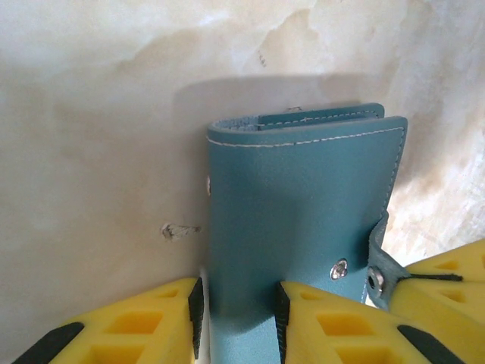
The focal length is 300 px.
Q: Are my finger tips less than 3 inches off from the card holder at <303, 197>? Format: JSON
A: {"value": true}
